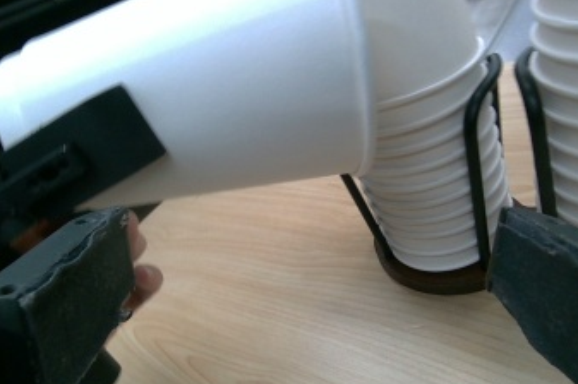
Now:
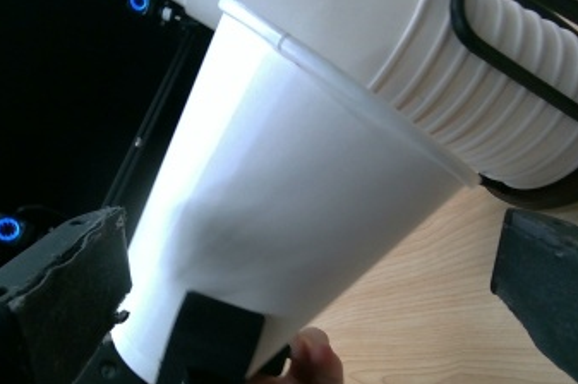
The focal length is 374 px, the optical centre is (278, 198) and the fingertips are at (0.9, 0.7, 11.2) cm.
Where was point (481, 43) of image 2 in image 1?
[473, 134]
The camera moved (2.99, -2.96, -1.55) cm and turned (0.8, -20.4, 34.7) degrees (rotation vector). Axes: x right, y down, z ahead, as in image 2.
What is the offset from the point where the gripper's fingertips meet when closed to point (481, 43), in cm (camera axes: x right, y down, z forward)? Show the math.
Match in image 1: (473, 134)
Lens distortion: small
Without the rotation = (473, 134) rotated by (-0.8, 20.4, -34.7) degrees = (578, -50)
Shift in x = 578 − 481 = 97 px
Pixels from centre = 578 − 278 = 300 px
Depth = (focal length × move right − pixels from centre × move ahead) / shift = (374 × 2.99 − 300 × (-1.55)) / 97 = (1118.26 − (-465)) / 97 = 1583.26 / 97 = 16.3 cm
Right of the camera = (x − centre x) × depth / focal length = (481 − 278) × 16.3 / 374 = 8.8 cm
Down from the camera = (y − centre y) × depth / focal length = (43 − 198) × 16.3 / 374 = -6.8 cm
From the fingertips = (right, down, depth) − fingertips = (8.8, -6.8, 16.3) − (0.9, 0.7, 11.2) = (7.9, -7.5, 5.1) cm
Would closing now pinch that exact spot? no
